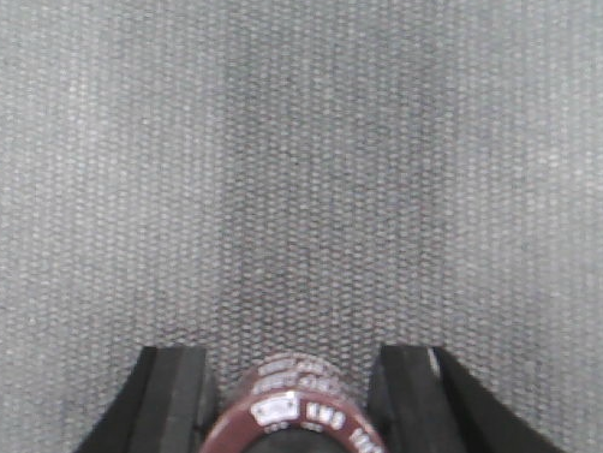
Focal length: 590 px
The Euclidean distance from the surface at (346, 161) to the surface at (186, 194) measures 1.4in.
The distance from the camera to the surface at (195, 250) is 5.0in.
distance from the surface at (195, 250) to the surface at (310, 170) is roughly 1.2in
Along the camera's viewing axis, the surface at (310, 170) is 5.0in out.
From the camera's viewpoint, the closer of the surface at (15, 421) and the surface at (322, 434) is the surface at (322, 434).
